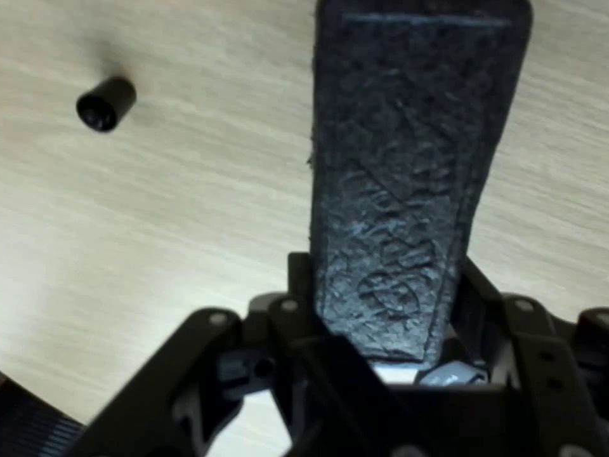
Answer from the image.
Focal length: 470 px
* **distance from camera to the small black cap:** 187 mm
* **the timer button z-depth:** not visible
